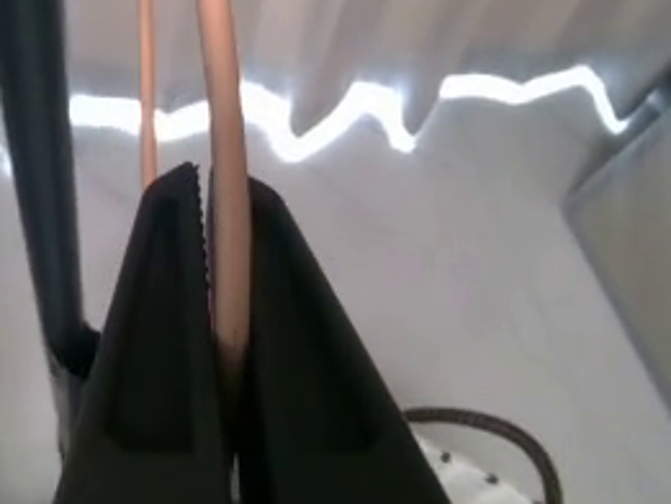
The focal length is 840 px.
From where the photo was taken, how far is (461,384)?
1299 mm

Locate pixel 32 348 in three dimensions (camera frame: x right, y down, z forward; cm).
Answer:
(-41.8, 13.7, 111.0)

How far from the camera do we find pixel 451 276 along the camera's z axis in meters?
1.39

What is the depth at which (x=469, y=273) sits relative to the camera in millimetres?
1398

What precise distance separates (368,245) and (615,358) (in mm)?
396

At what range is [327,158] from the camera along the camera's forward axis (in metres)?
1.44

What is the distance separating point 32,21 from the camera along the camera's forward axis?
19.5cm

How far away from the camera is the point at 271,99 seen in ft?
4.65

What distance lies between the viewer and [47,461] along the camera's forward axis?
103.8cm

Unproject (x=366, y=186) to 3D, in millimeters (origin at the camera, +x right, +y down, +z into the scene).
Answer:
(47, -110, 1431)

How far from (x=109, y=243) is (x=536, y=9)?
2.565ft

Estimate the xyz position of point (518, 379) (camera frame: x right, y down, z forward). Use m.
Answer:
(0.258, 0.185, 1.323)

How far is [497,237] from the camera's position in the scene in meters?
1.45

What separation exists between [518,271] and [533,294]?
4.3 centimetres

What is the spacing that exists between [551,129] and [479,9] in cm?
32.0

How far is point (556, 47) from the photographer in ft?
5.09

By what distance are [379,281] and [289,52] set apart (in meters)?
0.39

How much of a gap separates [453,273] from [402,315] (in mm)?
120
